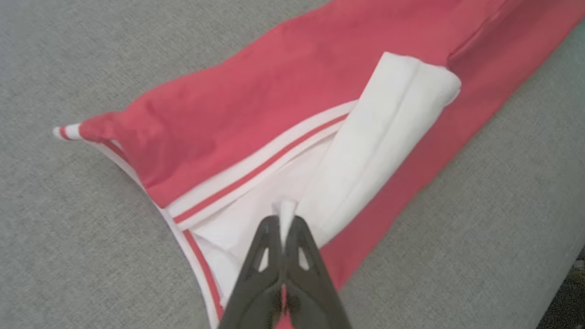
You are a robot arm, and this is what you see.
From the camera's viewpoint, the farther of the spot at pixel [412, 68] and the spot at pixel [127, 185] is the spot at pixel [127, 185].
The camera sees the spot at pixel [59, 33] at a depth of 0.233 meters.
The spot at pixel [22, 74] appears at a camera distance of 0.214 meters.
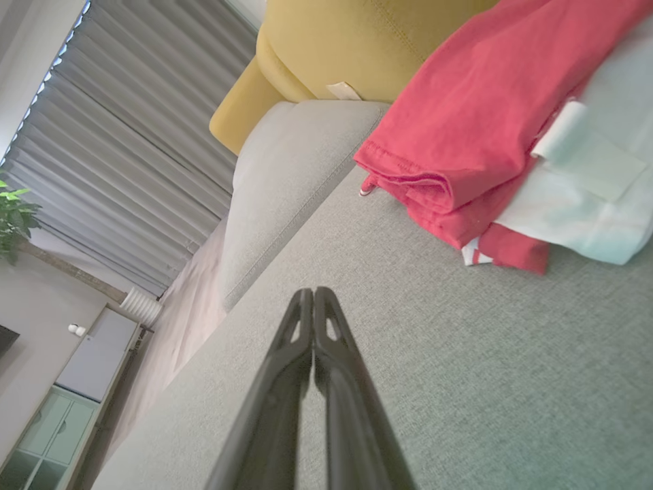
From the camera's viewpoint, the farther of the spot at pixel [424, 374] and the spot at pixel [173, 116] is the spot at pixel [173, 116].
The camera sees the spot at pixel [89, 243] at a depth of 3.718 meters.
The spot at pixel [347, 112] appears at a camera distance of 0.767 meters.
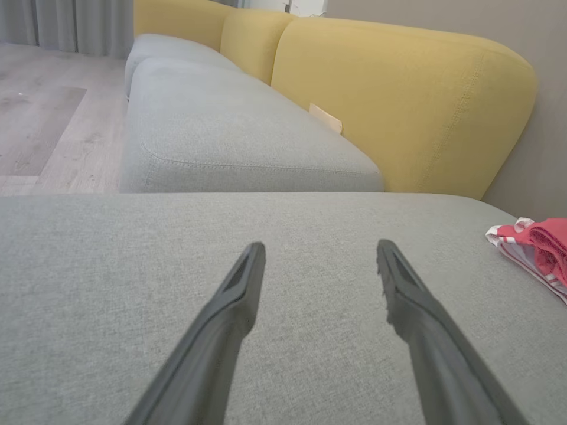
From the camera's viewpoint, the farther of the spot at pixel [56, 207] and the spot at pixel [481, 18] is the spot at pixel [481, 18].
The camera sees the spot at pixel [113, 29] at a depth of 2.958 meters.
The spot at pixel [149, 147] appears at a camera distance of 0.534 meters.
